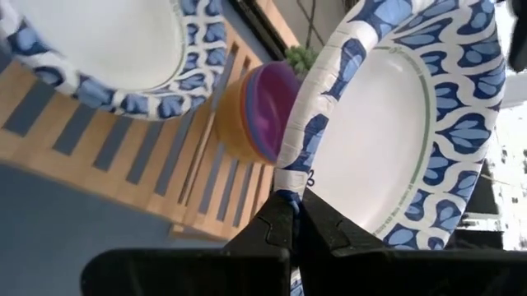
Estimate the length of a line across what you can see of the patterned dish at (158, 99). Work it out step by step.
True span ~ 14.9 cm
Edges: (18, 60), (225, 60)
Span in the image = 225 - 18 = 207 px
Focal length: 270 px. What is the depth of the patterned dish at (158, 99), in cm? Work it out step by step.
Depth = focal length * true span / span in the image = 270 * 14.9 / 207 = 19.4 cm
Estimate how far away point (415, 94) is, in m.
0.165
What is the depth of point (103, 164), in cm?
20.7
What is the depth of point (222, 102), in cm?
29.2
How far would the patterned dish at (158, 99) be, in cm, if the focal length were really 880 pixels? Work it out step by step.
Depth = focal length * true span / span in the image = 880 * 14.9 / 207 = 63.3 cm
